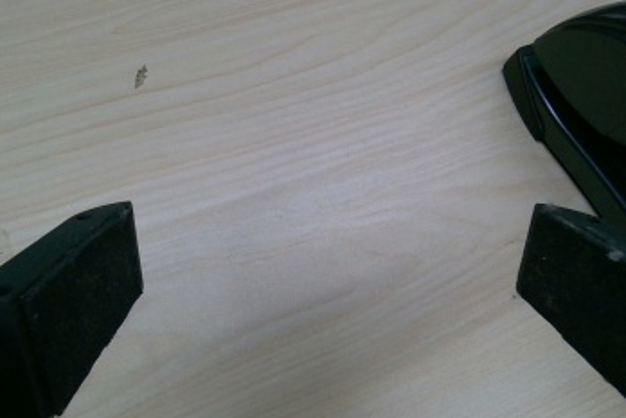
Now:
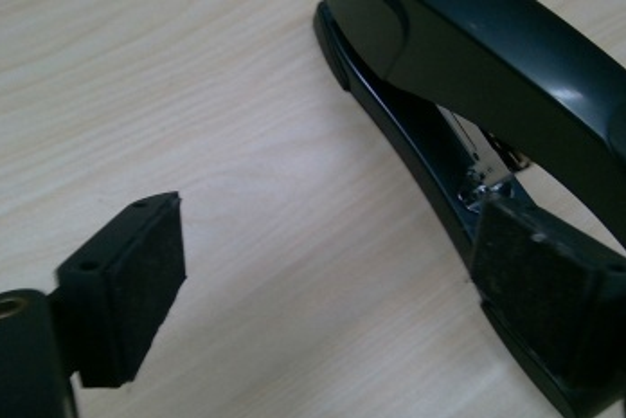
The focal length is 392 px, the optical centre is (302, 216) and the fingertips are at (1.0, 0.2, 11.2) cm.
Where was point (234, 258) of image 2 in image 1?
[417, 300]
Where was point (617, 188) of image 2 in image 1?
out of view
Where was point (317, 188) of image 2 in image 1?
[507, 238]
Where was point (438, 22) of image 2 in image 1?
out of view
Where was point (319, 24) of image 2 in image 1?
[515, 69]
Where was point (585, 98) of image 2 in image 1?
out of view
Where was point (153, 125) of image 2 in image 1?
[338, 149]
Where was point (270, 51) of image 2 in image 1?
[458, 91]
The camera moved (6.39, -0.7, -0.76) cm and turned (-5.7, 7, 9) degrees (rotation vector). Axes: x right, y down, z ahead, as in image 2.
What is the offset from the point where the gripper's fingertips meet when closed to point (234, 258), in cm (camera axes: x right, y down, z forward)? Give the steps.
Same point in image 1: (417, 300)
Lens distortion: small
Without the rotation = (417, 300) rotated by (5.7, -7, -9) degrees = (374, 244)
Parallax in x = 374 − 234 = 140 px
Pixels from centre = 374 − 302 = 72 px
Depth = (focal length × move right − pixels from centre × move ahead) ÷ parallax = (392 × 6.39 − 72 × (-0.76)) ÷ 140 = (2504.88 − (-54.72)) ÷ 140 = 2559.6 ÷ 140 = 18.3 cm
Right of the camera = (x − centre x) × depth ÷ focal length = (234 − 302) × 18.3 ÷ 392 = -3.2 cm
Down from the camera = (y − centre y) × depth ÷ focal length = (258 − 216) × 18.3 ÷ 392 = 2.0 cm
Offset = (right, down, depth) − fingertips = (-3.2, 2.0, 18.3) − (1.0, 0.2, 11.2) = (-4.2, 1.8, 7.1) cm
Between the fingers? no
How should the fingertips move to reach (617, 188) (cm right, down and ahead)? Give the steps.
Same point in image 1: out of view, so can't triangulate
Depth by eye ≈ 11.8 cm
Right of the camera = (x − centre x) × depth ÷ focal length = (617 − 302) × 11.8 ÷ 392 = 9.5 cm
Down from the camera = (y − centre y) × depth ÷ focal length = (188 − 216) × 11.8 ÷ 392 = -0.8 cm
Offset = (right, down, depth) − fingertips = (9.5, -0.8, 11.8) − (1.0, 0.2, 11.2) = (8.5, -1.0, 0.6) cm
Between the fingers? no
